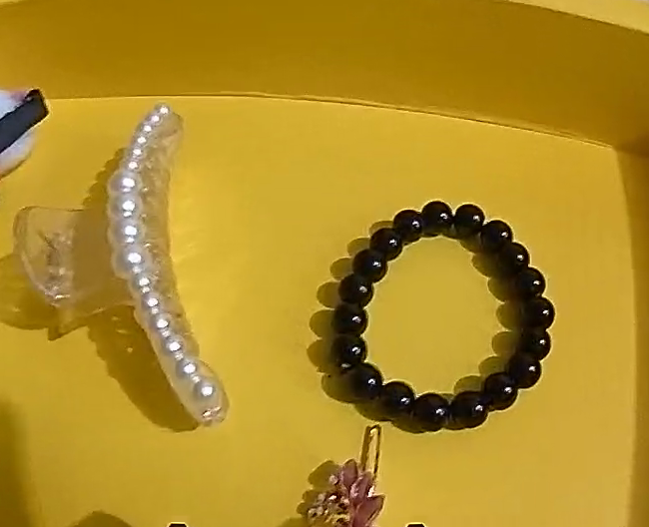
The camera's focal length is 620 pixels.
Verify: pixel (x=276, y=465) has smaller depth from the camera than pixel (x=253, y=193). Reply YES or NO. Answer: YES
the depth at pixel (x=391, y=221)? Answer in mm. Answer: 194
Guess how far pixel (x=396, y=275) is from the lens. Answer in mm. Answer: 181
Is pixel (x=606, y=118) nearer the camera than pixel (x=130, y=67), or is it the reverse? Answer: pixel (x=606, y=118)
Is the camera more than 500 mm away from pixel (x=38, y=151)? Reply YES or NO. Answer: NO
